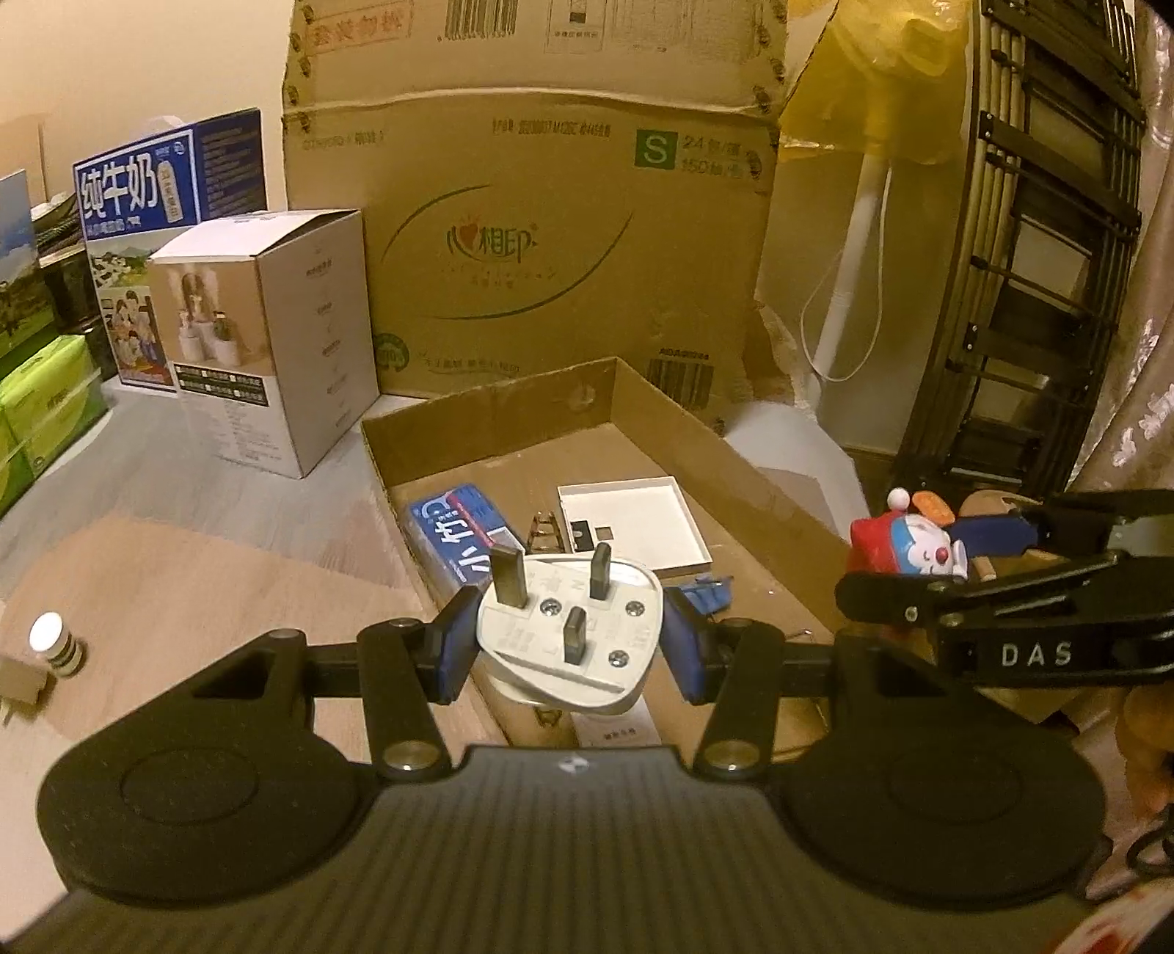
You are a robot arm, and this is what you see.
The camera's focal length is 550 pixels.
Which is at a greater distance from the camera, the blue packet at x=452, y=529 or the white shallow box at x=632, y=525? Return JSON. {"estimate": "white shallow box"}
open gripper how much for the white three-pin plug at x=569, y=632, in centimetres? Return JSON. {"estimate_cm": 4.5}
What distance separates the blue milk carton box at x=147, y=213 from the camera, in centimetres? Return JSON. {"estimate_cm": 35.0}
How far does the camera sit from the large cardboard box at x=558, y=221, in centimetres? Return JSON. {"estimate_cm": 37.4}
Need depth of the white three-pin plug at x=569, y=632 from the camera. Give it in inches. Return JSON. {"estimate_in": 4.7}
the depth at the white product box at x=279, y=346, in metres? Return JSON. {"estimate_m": 0.331}
